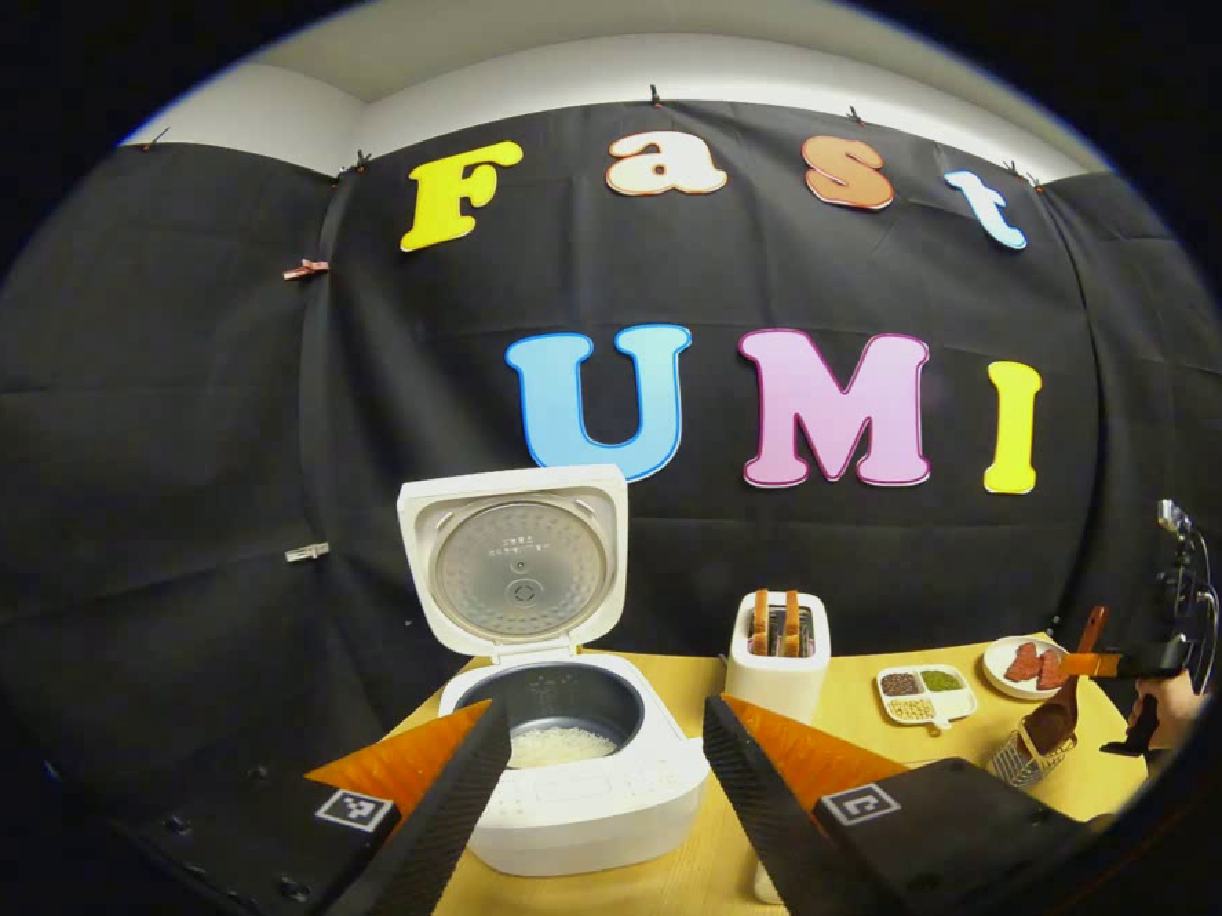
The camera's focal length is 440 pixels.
(1) I'm about to grab the lid seen at [514, 535]. How wide is it? Reply in plain English.
Solution: Best guess: 236mm.
(2) Please report the distance between the lens and the lid seen at [514, 535]. Reply in plain English.
Solution: 446mm, roughly.
